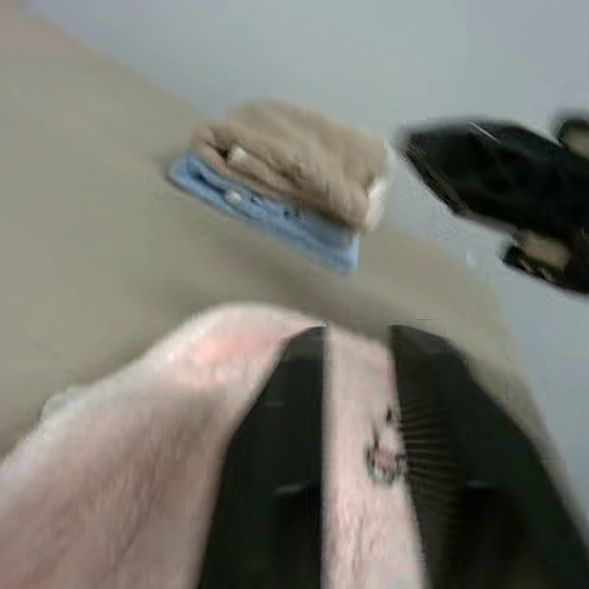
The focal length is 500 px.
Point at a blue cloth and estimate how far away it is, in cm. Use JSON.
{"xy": [329, 243], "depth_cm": 40.0}
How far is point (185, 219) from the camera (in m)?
0.35
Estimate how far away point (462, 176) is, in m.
0.19
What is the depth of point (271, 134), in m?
0.39
